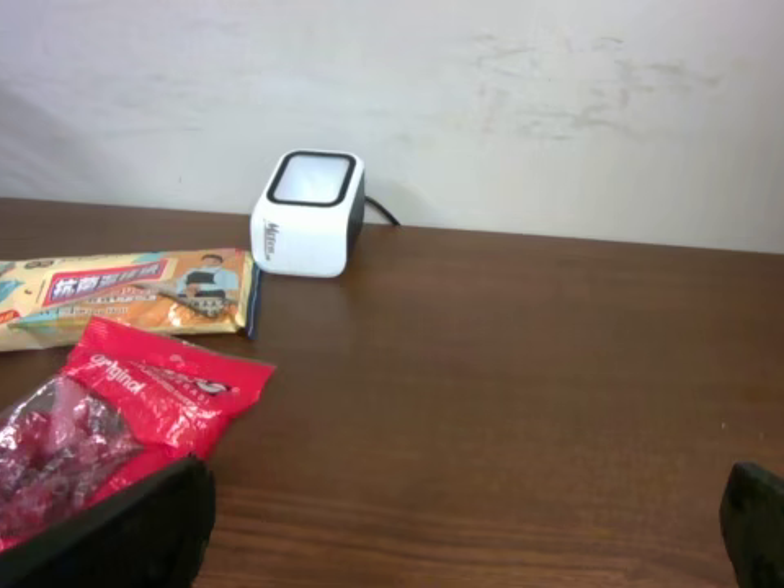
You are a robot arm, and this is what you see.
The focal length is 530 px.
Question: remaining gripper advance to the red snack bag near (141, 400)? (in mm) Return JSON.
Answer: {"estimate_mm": 160}

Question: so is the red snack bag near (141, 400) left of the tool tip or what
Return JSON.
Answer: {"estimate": true}

